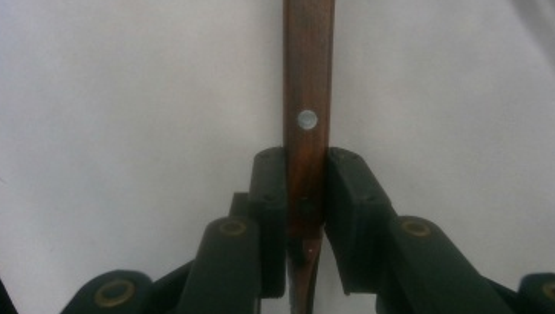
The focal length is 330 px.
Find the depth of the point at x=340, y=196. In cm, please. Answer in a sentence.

Looking through the camera, the point at x=340, y=196 is about 7.8cm away.

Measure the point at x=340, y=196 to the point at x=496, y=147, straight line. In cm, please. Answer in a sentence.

The distance from the point at x=340, y=196 to the point at x=496, y=147 is 8.0cm.

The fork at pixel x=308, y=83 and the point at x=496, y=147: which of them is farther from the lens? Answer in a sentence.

Of the fork at pixel x=308, y=83 and the point at x=496, y=147, the more distant from the viewpoint is the point at x=496, y=147.

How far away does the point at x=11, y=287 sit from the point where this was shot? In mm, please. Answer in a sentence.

In this image, the depth of the point at x=11, y=287 is roughly 129mm.

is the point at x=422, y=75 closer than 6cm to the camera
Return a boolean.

false

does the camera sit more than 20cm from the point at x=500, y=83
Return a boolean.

false

